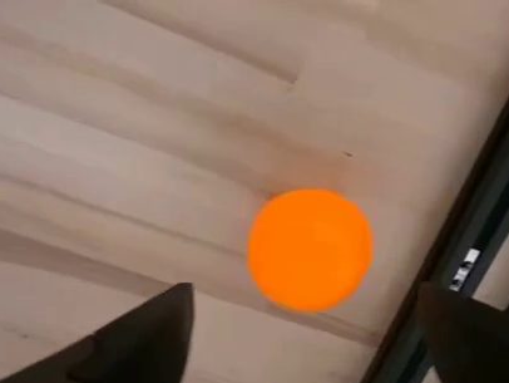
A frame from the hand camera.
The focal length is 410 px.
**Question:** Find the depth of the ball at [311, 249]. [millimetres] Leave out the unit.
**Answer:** 162

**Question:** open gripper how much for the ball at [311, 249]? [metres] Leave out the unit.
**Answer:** 0.052

